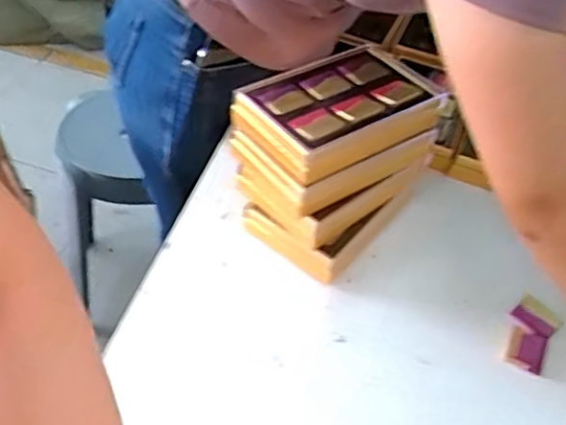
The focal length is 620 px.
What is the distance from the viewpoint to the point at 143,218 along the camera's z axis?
1.644m

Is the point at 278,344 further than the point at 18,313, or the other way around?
the point at 278,344

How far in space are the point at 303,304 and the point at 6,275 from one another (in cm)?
34.2

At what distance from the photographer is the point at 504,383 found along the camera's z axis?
54.9 centimetres

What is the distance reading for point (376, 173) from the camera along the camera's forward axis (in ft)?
1.925

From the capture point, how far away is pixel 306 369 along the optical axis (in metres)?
0.528

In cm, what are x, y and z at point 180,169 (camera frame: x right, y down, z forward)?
(-12.6, -5.2, 76.2)

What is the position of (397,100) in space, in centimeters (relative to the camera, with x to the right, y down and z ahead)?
(10.9, -10.6, 59.8)

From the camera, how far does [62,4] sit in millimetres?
2101

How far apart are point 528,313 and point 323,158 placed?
258mm

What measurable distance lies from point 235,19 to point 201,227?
22.8 centimetres

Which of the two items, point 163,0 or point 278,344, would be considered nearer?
point 278,344

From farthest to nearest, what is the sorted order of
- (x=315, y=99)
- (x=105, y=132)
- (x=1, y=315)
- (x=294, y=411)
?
(x=105, y=132) → (x=315, y=99) → (x=294, y=411) → (x=1, y=315)

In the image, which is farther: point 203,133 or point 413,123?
point 203,133

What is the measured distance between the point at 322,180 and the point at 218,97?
0.740 feet

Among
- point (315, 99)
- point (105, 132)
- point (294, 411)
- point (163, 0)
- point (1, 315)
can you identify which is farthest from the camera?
point (105, 132)

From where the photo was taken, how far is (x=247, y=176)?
600 mm

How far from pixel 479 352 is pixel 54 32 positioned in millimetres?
1996

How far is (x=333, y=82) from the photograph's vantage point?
0.588 m

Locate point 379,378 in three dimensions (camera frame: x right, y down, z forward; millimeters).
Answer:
(82, 141, 534)

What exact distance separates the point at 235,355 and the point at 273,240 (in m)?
0.130

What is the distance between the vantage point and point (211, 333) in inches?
21.65

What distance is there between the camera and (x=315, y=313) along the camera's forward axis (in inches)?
22.32
